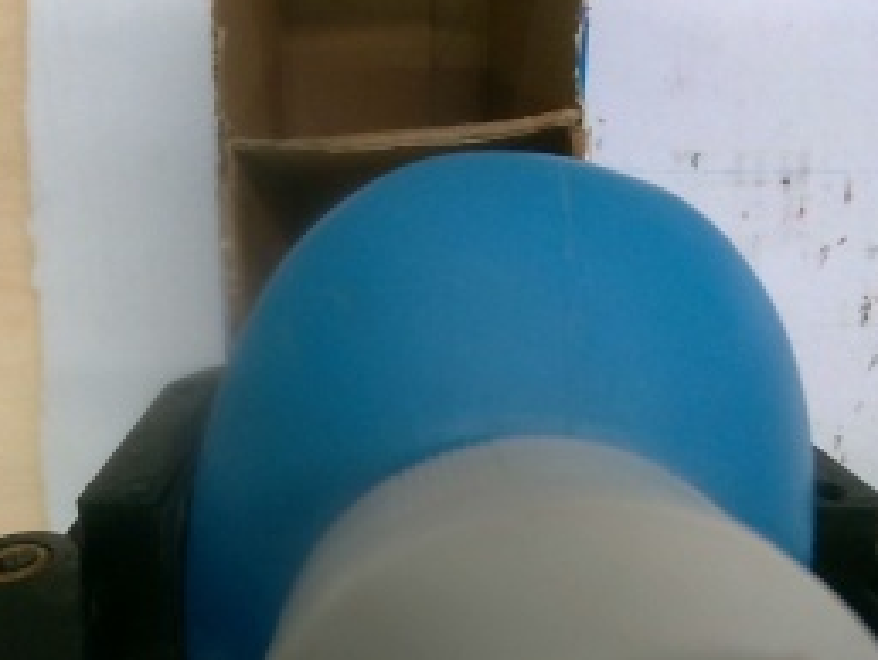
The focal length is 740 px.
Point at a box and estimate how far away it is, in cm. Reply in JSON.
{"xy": [393, 62], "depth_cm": 34.9}
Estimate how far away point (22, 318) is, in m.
0.395
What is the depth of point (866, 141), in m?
0.359
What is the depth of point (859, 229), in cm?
36.6
